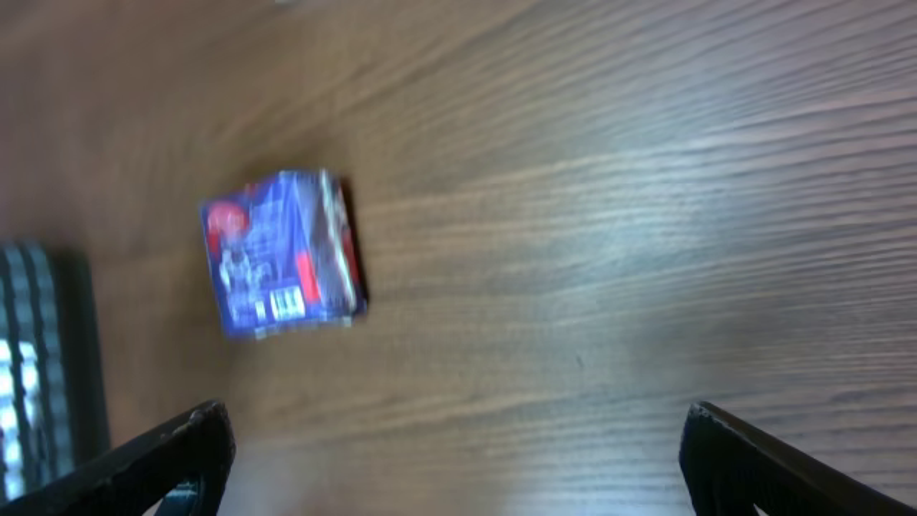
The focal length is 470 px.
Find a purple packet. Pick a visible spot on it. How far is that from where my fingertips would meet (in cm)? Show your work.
Where the fingertips would meet: at (453, 426), depth ≈ 9.5 cm
Purple packet: at (281, 258), depth ≈ 36.9 cm
Ahead = object depth − fingertip depth = 36.9 − 9.5 = 27.4 cm
Right of the fingertips ≈ -13.7 cm
Down from the fingertips ≈ -3.3 cm
Distance = √(ahead² + right² + down²) = √(27.4² + (-13.7)² + (-3.3)²) = 30.8 cm
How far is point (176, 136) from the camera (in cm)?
51.1
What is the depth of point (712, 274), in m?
0.29
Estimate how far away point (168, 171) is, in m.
0.52
